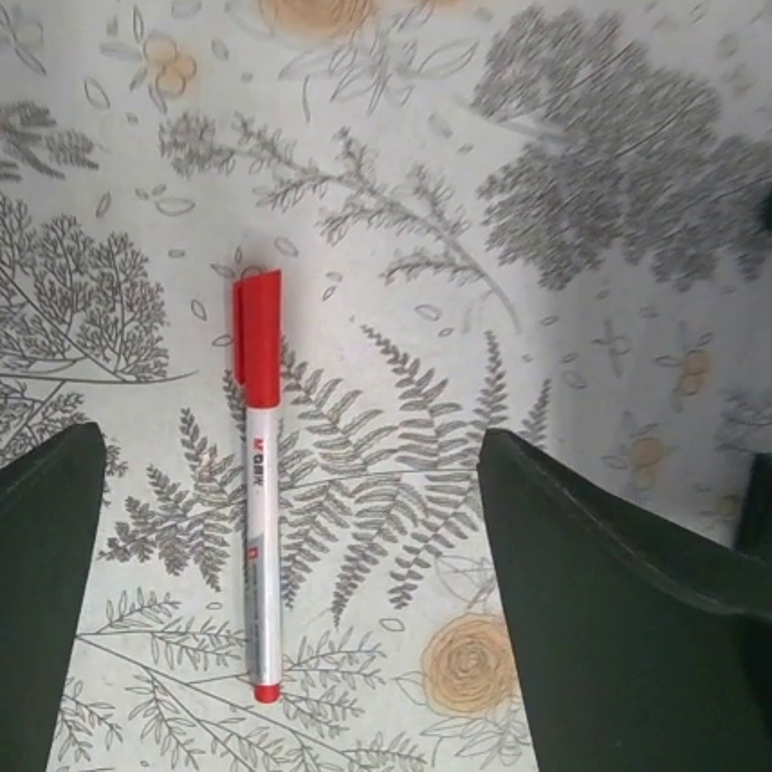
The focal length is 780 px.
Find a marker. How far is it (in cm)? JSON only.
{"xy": [257, 293], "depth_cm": 23.3}
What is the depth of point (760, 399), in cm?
28.5
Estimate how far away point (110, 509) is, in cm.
24.2
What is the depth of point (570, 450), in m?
0.27
